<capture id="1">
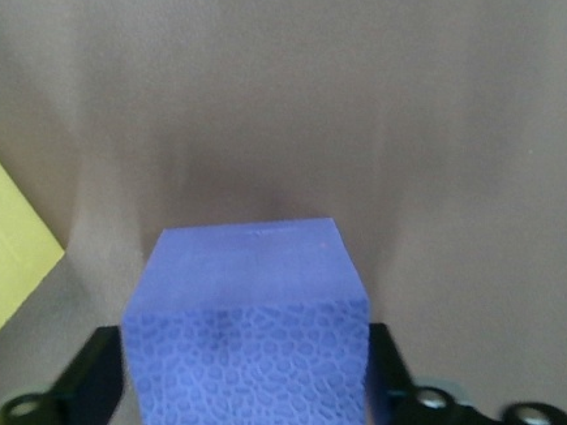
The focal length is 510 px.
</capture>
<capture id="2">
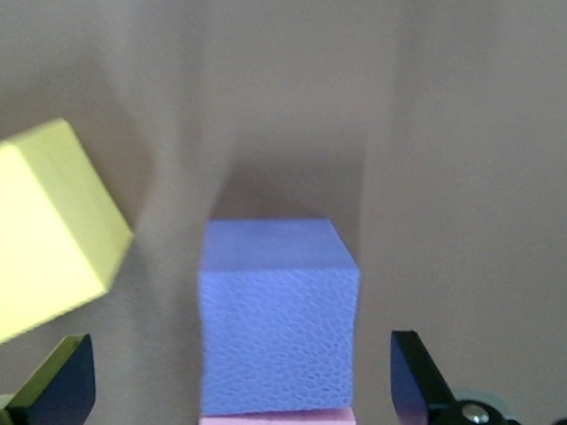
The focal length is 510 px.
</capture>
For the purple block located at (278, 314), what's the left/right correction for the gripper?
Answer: 1.2 centimetres right
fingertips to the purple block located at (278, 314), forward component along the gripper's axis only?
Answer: roughly 2.4 centimetres
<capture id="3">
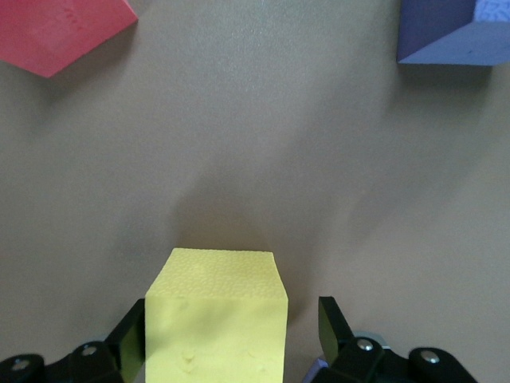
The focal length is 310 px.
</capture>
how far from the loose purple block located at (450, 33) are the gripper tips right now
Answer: roughly 16.4 centimetres
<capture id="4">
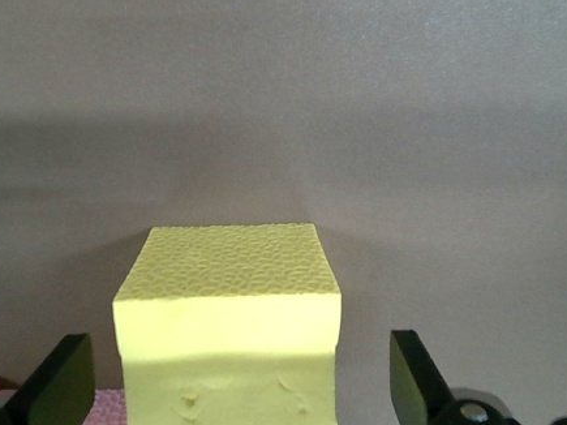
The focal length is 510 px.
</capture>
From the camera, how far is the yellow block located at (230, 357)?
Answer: roughly 12.9 centimetres
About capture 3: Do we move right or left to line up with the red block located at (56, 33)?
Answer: left
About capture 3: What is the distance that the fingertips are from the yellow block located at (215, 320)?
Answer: roughly 3.8 centimetres
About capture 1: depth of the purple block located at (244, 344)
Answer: roughly 11.9 centimetres
